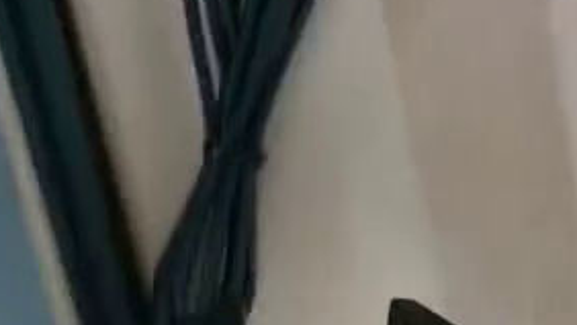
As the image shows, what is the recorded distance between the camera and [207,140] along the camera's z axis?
0.729ft

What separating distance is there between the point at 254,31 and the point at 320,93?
30 millimetres

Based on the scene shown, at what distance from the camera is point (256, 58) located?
0.704ft

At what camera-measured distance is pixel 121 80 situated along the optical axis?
0.230 m

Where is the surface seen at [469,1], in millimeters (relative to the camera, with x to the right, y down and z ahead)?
(56, -50, 214)

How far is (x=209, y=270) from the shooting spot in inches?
8.86

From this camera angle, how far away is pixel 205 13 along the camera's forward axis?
21.6 cm

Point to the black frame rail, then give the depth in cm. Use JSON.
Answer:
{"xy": [58, 189], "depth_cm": 22.7}

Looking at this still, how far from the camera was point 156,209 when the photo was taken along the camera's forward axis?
0.769 feet

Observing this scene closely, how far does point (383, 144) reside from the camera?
223mm

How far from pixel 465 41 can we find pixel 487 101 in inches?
0.79

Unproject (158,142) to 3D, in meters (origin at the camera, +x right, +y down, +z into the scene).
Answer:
(-0.046, -0.007, 0.231)

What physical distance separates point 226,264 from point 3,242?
1.223 m

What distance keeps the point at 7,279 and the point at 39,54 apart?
122.9cm

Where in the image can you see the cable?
(236,105)

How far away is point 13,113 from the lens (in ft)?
0.749
